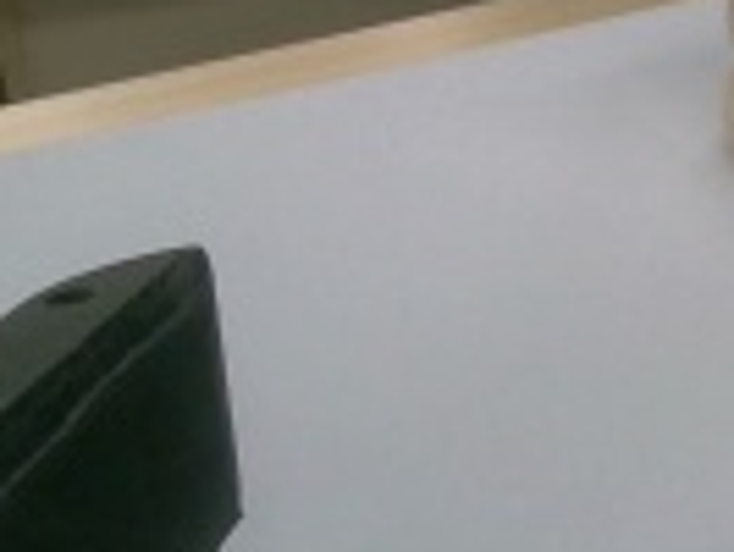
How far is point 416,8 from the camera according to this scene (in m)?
1.791

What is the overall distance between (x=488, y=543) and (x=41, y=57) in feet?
4.663

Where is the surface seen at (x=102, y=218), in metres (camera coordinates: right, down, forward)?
(-0.078, -0.018, 0.401)

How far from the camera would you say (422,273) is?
35.7 centimetres

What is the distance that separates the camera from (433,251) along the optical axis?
0.367 metres

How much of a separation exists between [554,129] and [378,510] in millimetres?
207

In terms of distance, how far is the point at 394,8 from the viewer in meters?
1.771

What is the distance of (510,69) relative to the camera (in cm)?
49.4

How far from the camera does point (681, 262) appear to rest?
0.351 metres

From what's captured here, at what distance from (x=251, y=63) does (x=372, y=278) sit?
0.238 metres

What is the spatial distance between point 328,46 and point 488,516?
14.19 inches

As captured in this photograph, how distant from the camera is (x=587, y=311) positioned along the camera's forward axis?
1.088 ft

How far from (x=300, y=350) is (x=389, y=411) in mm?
38

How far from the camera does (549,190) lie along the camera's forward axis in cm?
39.7

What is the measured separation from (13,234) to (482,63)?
0.646ft

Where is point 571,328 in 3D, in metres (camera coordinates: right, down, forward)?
(0.056, 0.015, 0.325)

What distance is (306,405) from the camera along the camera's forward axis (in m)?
0.307

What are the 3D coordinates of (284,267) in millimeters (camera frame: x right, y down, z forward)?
(-22, -3, 366)
